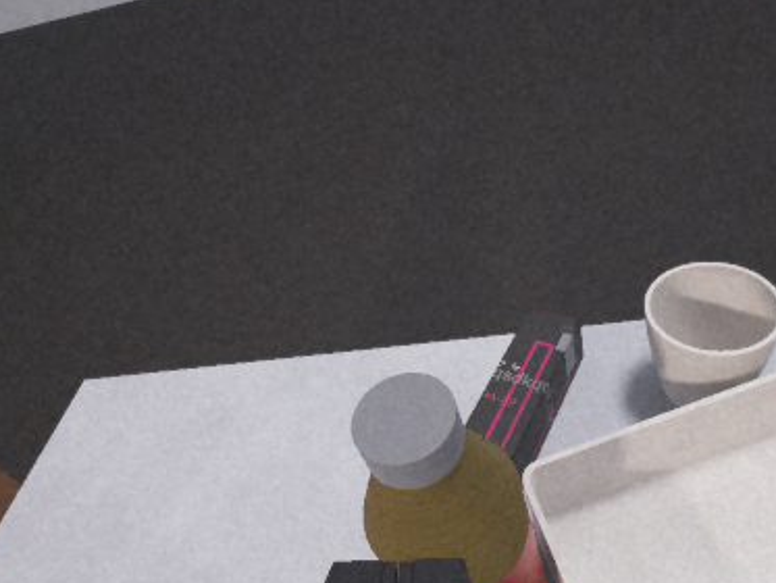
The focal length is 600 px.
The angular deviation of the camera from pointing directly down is 49°.
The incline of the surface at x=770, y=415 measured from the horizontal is 90°.
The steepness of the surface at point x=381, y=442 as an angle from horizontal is 0°.
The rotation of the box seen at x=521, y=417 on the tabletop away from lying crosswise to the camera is 57°.
